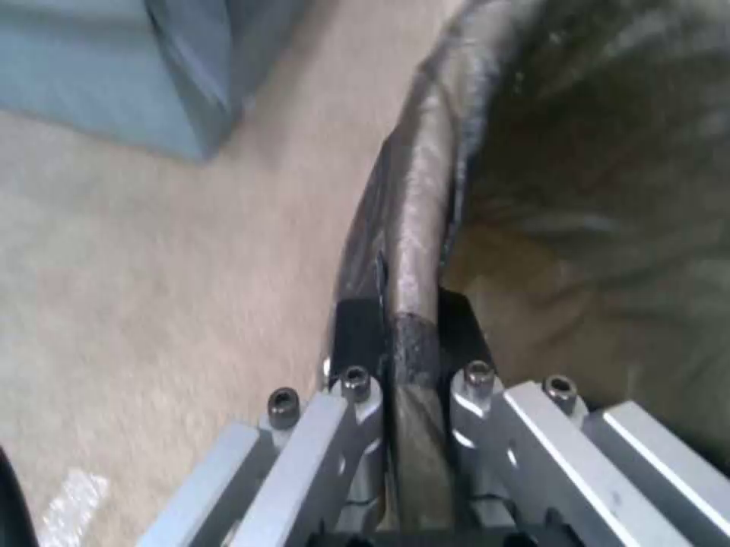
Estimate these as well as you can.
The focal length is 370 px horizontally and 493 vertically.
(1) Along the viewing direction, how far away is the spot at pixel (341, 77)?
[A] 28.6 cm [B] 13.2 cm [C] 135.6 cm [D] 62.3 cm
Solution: D
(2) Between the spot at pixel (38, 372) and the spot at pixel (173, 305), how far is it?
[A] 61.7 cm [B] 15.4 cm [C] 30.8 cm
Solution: B
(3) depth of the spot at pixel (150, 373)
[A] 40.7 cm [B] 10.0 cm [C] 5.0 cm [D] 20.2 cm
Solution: A
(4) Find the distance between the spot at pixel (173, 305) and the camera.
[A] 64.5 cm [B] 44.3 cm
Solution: B
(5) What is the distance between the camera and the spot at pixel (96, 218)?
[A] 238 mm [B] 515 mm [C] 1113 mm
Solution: B
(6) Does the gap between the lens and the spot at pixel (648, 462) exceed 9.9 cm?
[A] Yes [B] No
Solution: B
